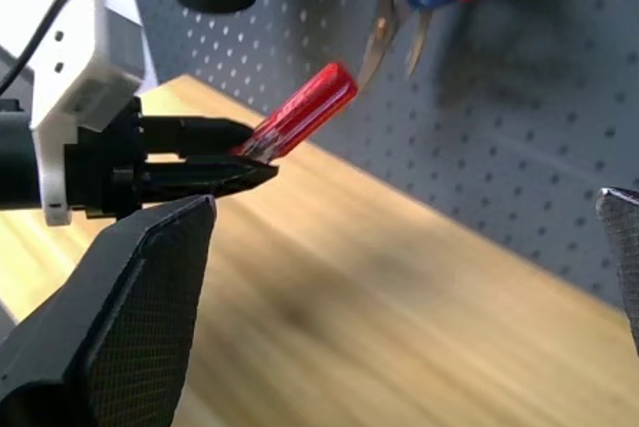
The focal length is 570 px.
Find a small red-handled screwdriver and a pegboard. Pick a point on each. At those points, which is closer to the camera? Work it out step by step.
Small red-handled screwdriver: at (329, 91), depth: about 32.0 cm
Pegboard: at (559, 85), depth: about 36.0 cm
Depths: 32.0 < 36.0
Closer: small red-handled screwdriver
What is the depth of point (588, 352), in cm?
36.9
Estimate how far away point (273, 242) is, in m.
0.463
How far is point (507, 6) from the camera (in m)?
0.352
